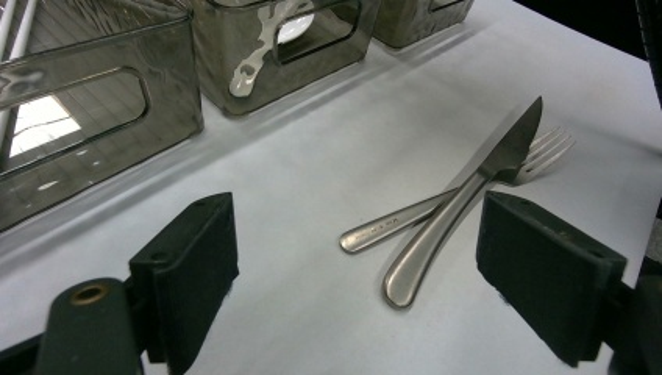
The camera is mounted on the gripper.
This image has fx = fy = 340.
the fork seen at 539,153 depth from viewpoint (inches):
10.5
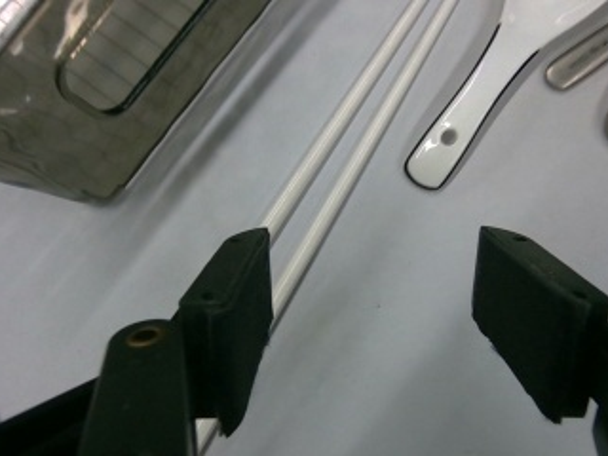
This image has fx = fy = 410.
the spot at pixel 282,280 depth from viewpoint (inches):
6.5
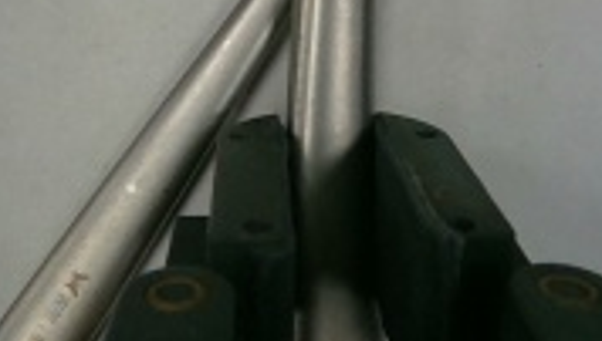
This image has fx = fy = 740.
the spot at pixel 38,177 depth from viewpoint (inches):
4.4
